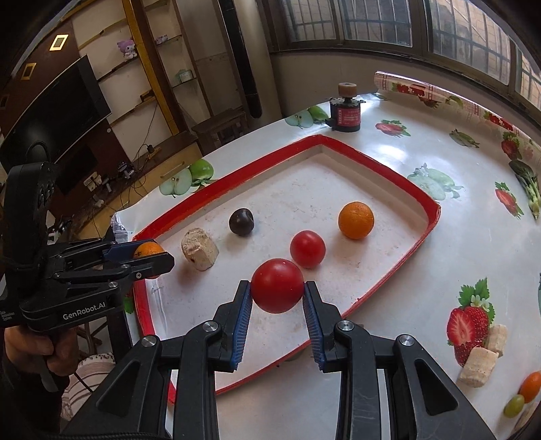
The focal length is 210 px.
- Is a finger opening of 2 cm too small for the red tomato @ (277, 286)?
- Yes.
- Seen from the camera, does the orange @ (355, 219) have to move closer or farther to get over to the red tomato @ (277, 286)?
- Closer.
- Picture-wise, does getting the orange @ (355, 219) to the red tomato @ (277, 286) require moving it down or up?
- Down.
